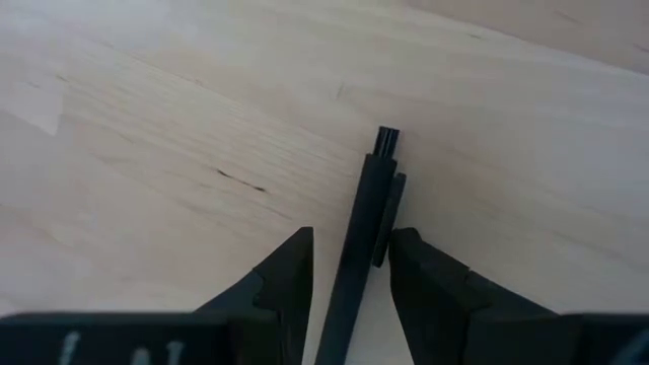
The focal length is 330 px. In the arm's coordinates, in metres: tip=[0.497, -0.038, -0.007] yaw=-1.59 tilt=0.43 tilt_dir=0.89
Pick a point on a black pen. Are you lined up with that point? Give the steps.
Black pen: at (362, 228)
Spot straight below the gripper: (358, 238)
Error right in the picture ~ 0.003 m
Error up in the picture ~ 0.004 m
Picture right, in the arm's axes = (cos(yaw), sin(yaw)) = (cos(-1.59), sin(-1.59)) = (-0.019, -1.000)
Picture up, in the arm's axes = (-sin(yaw), cos(yaw)) = (1.000, -0.019)
Move = error right * picture right + error up * picture up = 0.003 * (-0.019, -1.000) + 0.004 * (1.000, -0.019) = (0.004, -0.003) m
Target = tip + move = (0.497, -0.038) + (0.004, -0.003) = (0.501, -0.041) m
Length of the move = sqrt(0.004**2 + (-0.003)**2) = 0.005 m
Lined up (within 0.02 m)? 0.005 < 0.02, so yes
